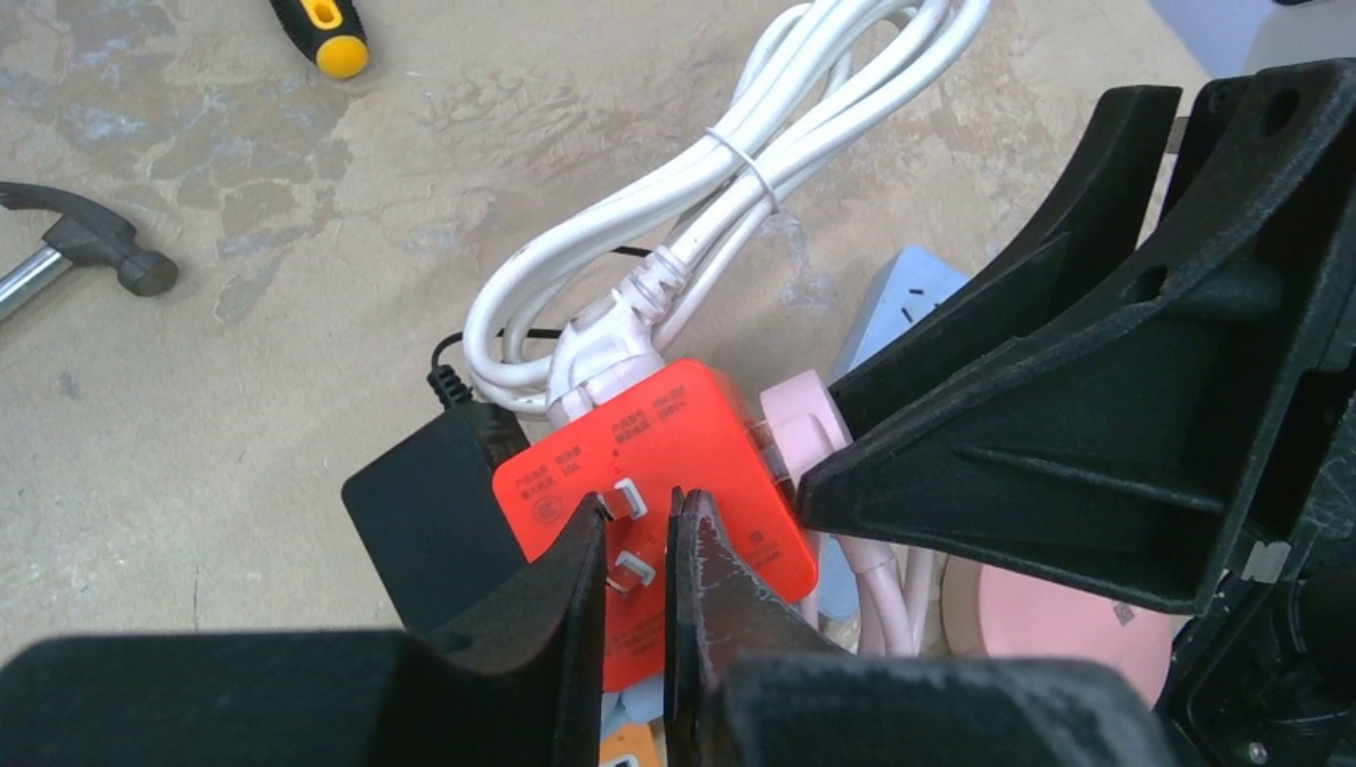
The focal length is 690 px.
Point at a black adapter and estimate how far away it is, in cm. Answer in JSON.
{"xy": [430, 523], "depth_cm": 17.5}
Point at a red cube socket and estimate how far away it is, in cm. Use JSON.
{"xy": [661, 440], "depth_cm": 15.5}
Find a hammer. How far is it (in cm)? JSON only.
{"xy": [91, 235], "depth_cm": 24.4}
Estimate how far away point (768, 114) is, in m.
0.183
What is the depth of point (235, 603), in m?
0.241
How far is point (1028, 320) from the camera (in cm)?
17.2
